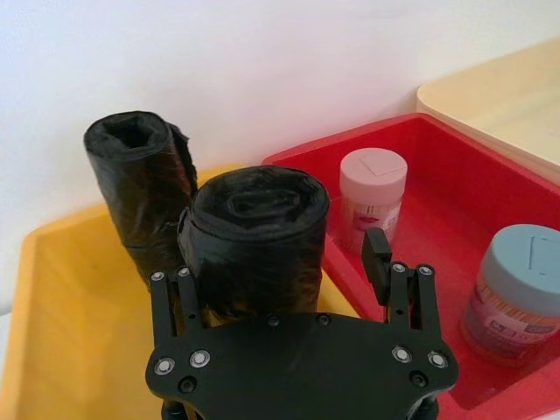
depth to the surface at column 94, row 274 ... 29.9 centimeters
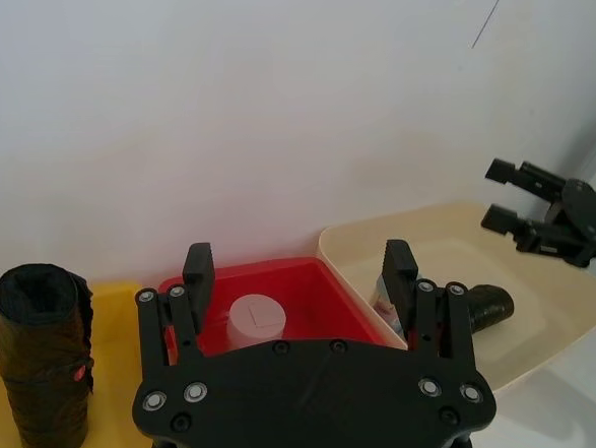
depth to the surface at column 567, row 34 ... 55.2 centimeters
